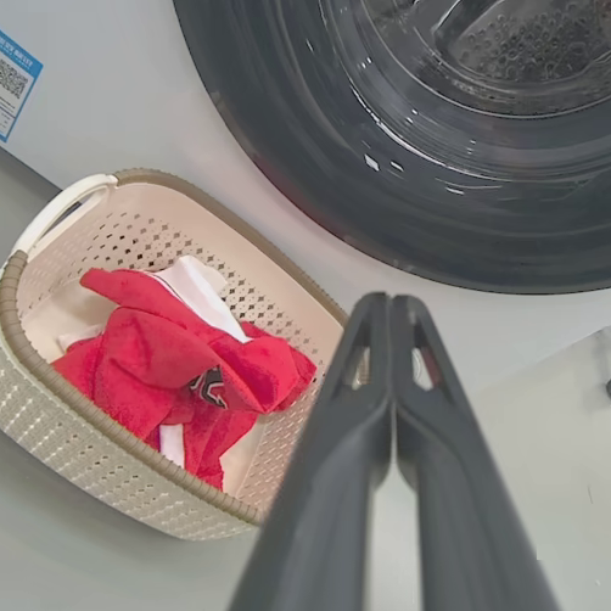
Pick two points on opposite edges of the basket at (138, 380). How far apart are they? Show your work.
Actual size ≈ 23.6 cm
Opposite edges: (84, 490), (224, 209)
Size in the image = √((224 − 84)² + (490 − 209)²) = 314 px
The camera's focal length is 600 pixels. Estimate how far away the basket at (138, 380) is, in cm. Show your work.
Distance from the camera = focal length × actual size / size in the image = 600 × 23.6 / 314 = 45.1 cm
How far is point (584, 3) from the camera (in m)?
0.421
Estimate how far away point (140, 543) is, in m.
0.457
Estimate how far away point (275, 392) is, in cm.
43.4
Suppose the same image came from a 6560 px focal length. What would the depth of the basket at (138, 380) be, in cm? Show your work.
Distance from the camera = focal length × actual size / size in the image = 6560 × 23.6 / 314 = 493.0 cm
